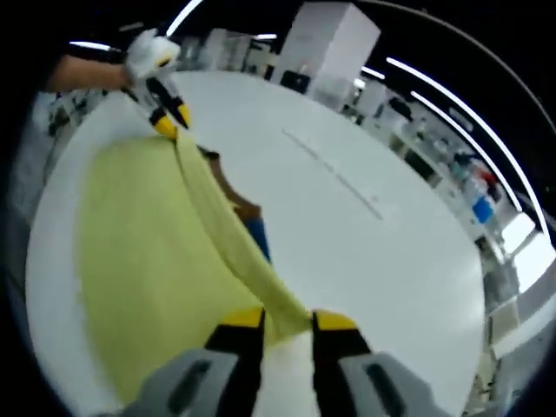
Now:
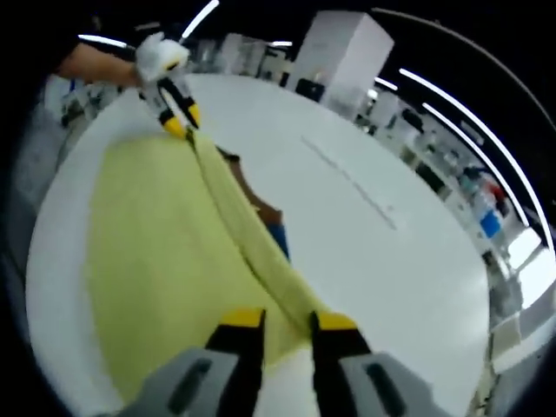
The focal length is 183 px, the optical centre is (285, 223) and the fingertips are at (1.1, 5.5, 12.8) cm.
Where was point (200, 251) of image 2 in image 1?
[182, 250]
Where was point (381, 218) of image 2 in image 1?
[367, 209]
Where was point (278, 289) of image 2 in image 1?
[258, 288]
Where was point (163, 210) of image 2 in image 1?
[149, 213]
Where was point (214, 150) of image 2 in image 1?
[194, 149]
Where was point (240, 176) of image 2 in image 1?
[219, 174]
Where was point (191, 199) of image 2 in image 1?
[174, 200]
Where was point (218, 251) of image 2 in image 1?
[199, 249]
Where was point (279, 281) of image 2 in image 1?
[258, 280]
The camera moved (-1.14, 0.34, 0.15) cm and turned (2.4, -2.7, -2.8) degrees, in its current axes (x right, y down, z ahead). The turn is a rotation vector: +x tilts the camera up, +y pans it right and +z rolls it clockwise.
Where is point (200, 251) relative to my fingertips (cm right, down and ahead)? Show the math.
Same point in image 1: (182, 250)
Lens distortion: too large to triangulate
Depth ≈ 14.3 cm
Right of the camera ≈ -7.3 cm
Down from the camera ≈ 2.4 cm
From the fingertips = (right, down, depth) − fingertips = (-7.3, 2.4, 14.3) − (1.1, 5.5, 12.8) = (-8.4, -3.1, 1.5) cm
Would the fingertips close on that exact spot? no
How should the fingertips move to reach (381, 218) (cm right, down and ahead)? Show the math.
Same point in image 1: (367, 209)
Lens distortion: small
Corrected for the turn = (367, 209) rotated by (-2.4, 2.7, 2.8) degrees = (378, 221)
Shift in x = 378 − 381 = -3 px, too small to triangulate
Depth ≈ 28.8 cm
Right of the camera ≈ 16.9 cm
Down from the camera ≈ -0.9 cm
From the fingertips = (right, down, depth) − fingertips = (16.9, -0.9, 28.8) − (1.1, 5.5, 12.8) = (15.8, -6.4, 16.0) cm
Would the fingertips close on that exact spot? no
